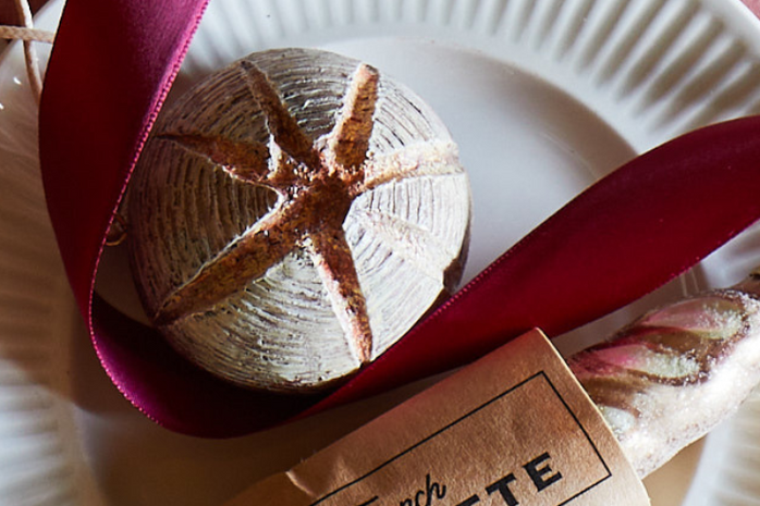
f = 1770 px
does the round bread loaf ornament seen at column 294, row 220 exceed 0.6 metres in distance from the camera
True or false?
false

